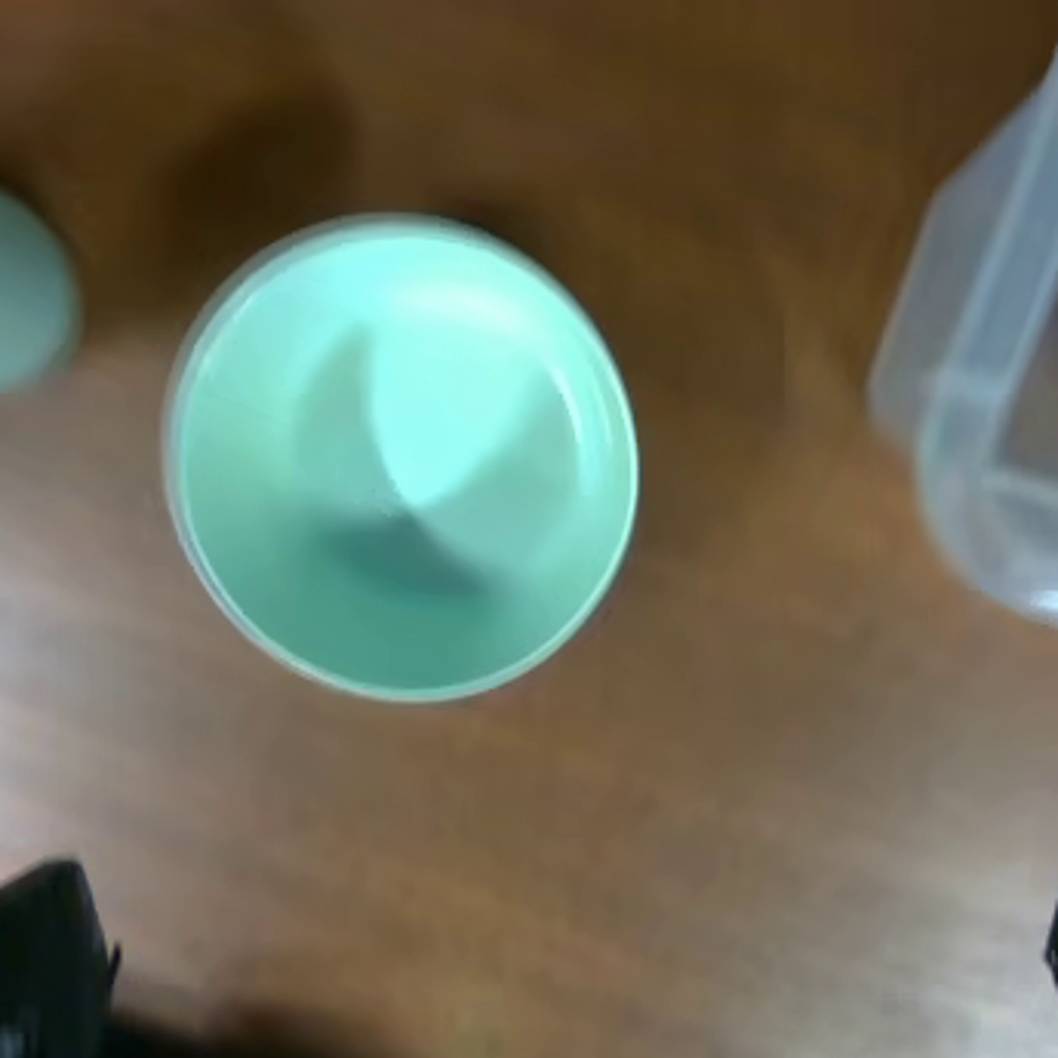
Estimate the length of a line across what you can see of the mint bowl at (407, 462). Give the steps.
Physical size ≈ 12.3 cm
Opposite edges: (401, 216), (401, 699)
Size in the image = 699 - 216 = 483 px
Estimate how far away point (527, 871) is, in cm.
32.0
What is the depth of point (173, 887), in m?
0.327
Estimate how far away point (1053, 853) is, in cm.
31.0
